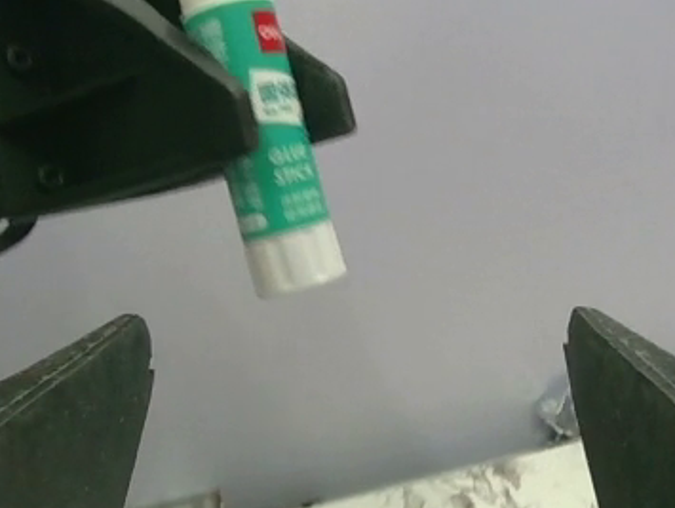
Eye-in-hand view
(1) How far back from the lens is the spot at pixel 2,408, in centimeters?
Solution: 9.9 centimeters
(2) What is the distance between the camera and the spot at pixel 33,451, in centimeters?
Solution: 10.2 centimeters
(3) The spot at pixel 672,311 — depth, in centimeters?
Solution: 73.2 centimeters
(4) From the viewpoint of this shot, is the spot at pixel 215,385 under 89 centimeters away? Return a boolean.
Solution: true
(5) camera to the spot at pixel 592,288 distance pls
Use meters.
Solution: 0.704 meters
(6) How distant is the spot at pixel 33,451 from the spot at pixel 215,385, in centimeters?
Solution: 57.8 centimeters
